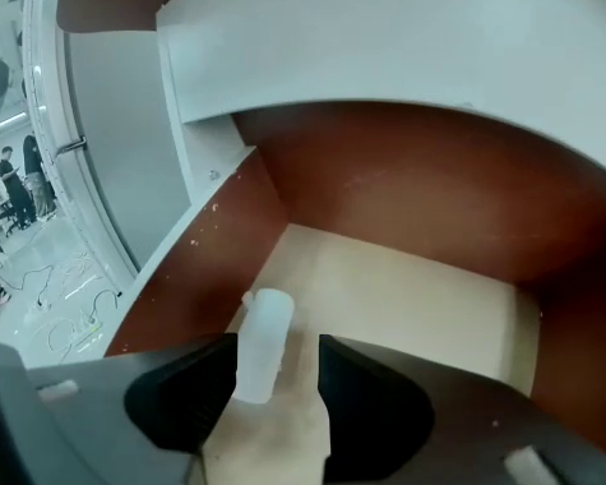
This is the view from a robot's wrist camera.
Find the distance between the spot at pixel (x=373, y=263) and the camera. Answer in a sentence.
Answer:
The depth of the spot at pixel (x=373, y=263) is 7.1 inches.
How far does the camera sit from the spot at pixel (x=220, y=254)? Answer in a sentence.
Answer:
Judging by eye, the spot at pixel (x=220, y=254) is 5.2 inches from the camera.
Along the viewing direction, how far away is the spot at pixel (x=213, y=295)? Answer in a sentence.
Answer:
Judging by eye, the spot at pixel (x=213, y=295) is 5.2 inches from the camera.
